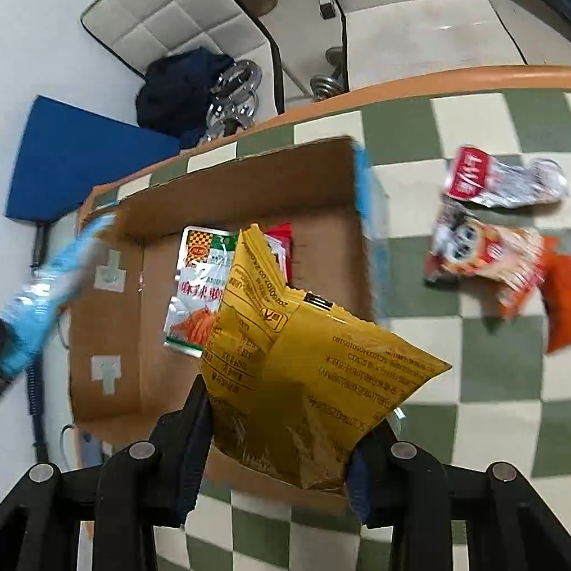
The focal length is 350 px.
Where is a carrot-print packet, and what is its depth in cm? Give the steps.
Pixel: (198, 296)
Edge pixels: (187, 353), (211, 228)
Span in pixels = √((211 − 187)² + (353 − 228)²) = 127 px
Real span ≈ 14.3 cm
Distance from the camera = focal length × real span ÷ span in pixels = 350 × 14.3 ÷ 127 = 39.4 cm
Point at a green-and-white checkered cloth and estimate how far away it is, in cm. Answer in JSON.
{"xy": [470, 352], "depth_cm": 25.4}
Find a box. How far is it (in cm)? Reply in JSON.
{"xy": [329, 184], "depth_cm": 27.7}
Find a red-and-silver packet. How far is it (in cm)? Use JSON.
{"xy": [498, 178], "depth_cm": 23.8}
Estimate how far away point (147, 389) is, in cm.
42.1
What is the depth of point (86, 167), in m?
0.671
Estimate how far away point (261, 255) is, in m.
0.088
